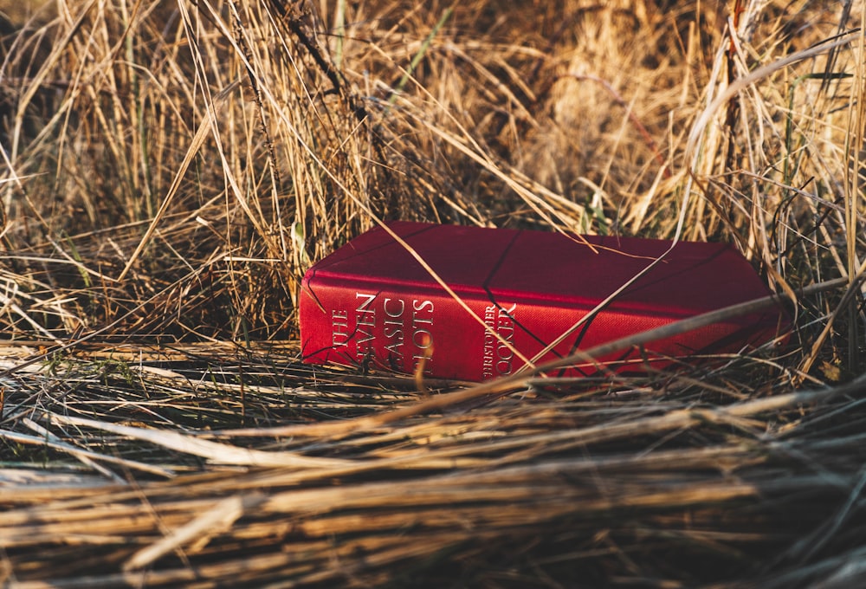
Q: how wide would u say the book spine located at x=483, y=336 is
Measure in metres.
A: The book spine located at x=483, y=336: about 0.040m.
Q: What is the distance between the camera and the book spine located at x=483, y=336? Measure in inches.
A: About 18.1in from the camera.
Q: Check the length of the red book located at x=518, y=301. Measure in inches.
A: close to 9.2in
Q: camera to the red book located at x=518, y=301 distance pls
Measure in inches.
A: Its depth is about 17.8in.
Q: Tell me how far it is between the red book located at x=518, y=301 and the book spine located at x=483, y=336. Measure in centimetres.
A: Somewhere around 2.4cm.
